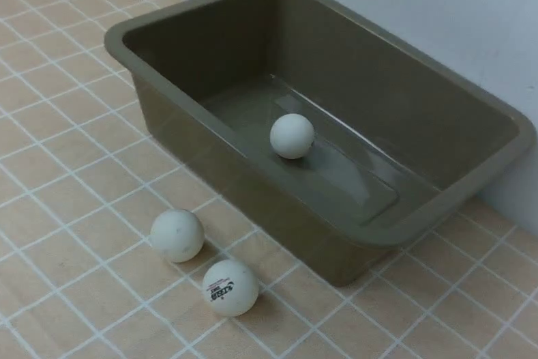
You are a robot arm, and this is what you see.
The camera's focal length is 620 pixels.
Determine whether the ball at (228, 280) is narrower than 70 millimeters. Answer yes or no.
Yes.
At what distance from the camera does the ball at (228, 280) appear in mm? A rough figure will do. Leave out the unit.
423
